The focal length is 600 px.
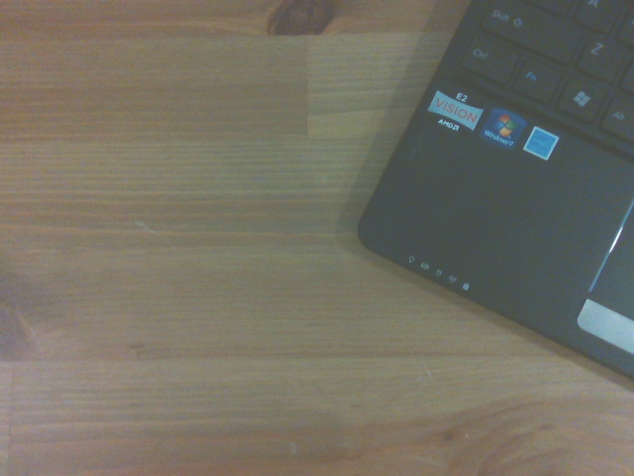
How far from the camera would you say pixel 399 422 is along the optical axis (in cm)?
23.7

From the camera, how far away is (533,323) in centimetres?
23.4

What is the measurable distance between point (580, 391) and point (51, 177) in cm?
23.4

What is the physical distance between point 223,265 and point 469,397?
11.2 centimetres

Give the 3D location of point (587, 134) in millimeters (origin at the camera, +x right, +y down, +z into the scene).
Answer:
(110, -45, 243)

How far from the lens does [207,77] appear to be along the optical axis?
0.263 meters

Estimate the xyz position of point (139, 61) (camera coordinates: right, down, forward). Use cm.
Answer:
(-7.7, -8.1, 26.6)

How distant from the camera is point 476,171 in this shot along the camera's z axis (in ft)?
0.799

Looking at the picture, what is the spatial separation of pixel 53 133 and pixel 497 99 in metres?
0.189

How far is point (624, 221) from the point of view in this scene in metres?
0.238

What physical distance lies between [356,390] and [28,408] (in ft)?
0.436

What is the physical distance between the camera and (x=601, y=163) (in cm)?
24.2

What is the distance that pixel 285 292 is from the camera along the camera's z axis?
0.811 ft

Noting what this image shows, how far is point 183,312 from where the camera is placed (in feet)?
0.813

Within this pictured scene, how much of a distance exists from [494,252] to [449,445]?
78mm

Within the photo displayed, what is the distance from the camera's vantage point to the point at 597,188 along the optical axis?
0.241m

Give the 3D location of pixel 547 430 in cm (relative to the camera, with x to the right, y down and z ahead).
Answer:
(9.0, 7.2, 23.4)
